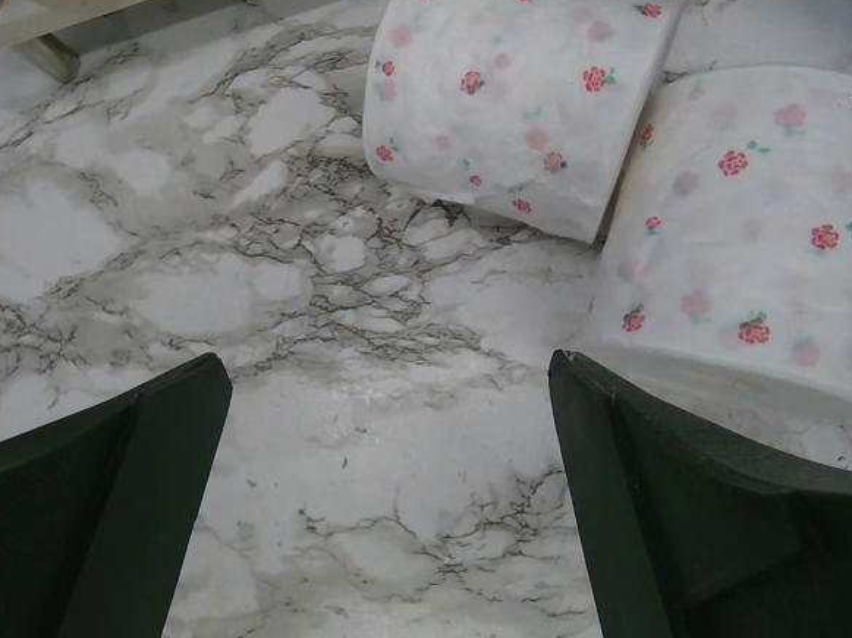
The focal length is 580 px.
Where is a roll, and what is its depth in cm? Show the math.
Pixel: (512, 74)
Edges: (373, 51), (635, 121)
Apparent span = √((635 − 373)² + (121 − 51)²) = 271 px
Actual span ≈ 11.2 cm
Distance from the camera = focal length × actual span ÷ apparent span = 580 × 11.2 ÷ 271 = 24.0 cm
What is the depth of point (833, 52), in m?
0.301
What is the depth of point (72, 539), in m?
0.082
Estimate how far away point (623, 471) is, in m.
0.100
